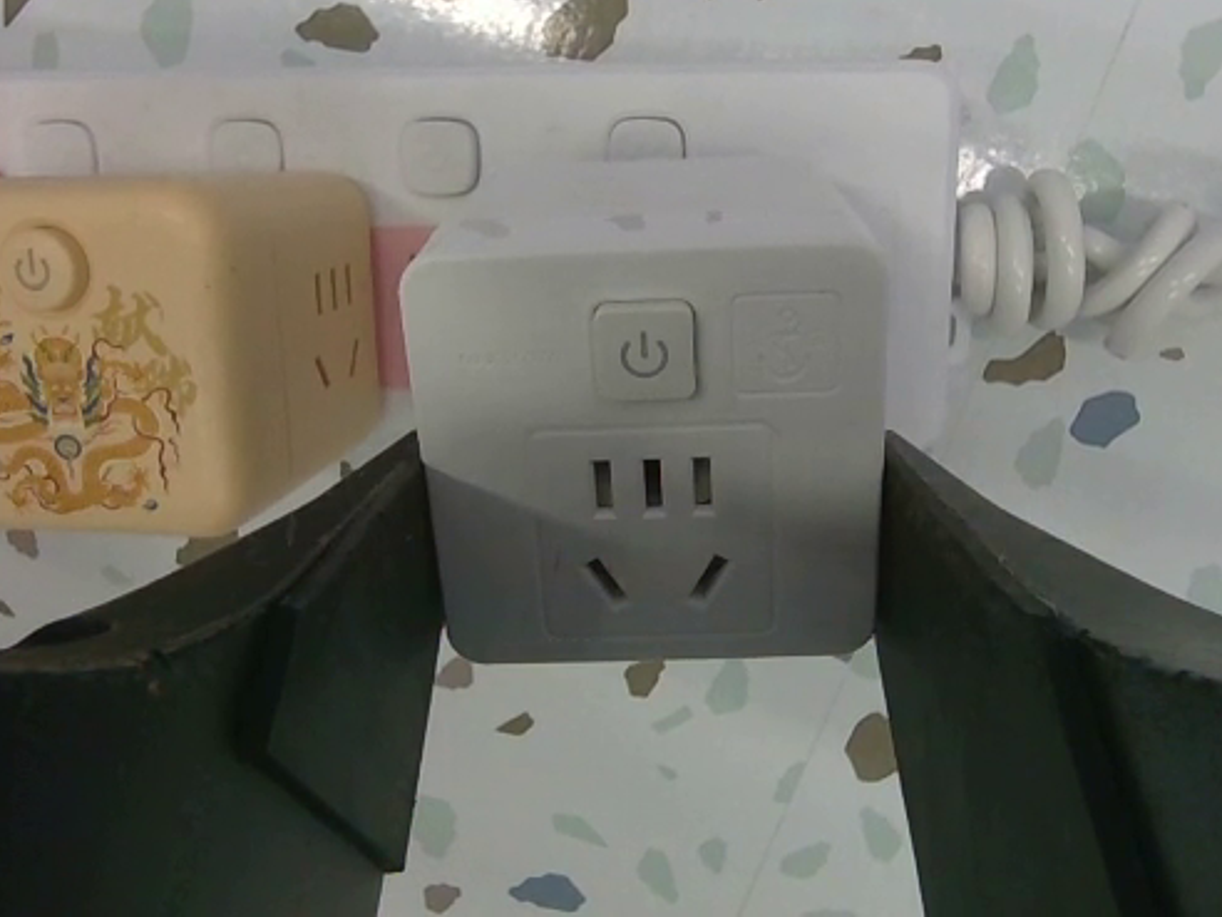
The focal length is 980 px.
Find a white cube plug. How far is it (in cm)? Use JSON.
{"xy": [644, 339], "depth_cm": 11.7}
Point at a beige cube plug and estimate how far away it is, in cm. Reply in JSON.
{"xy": [142, 356], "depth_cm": 14.8}
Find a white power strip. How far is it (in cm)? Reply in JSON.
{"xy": [418, 135], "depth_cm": 19.7}
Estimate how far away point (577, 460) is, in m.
0.123
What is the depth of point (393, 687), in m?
0.112
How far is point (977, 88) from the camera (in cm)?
21.4
